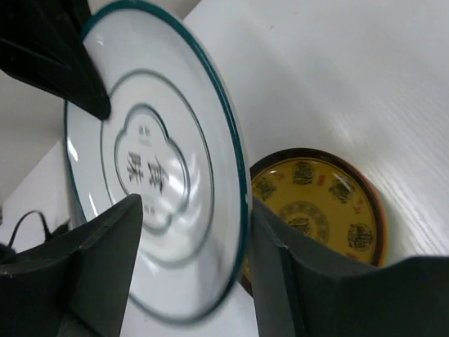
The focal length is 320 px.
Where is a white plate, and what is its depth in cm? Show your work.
Pixel: (167, 146)
Endpoints: (123, 0), (191, 321)
Apparent size = √((191 − 123)² + (321 − 0)²) = 328 px
True size ≈ 16.7 cm
Depth = focal length × true size / apparent size = 320 × 16.7 / 328 = 16.3 cm
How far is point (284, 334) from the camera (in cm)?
7.5
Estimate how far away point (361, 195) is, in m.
0.265
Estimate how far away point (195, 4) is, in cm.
53.3
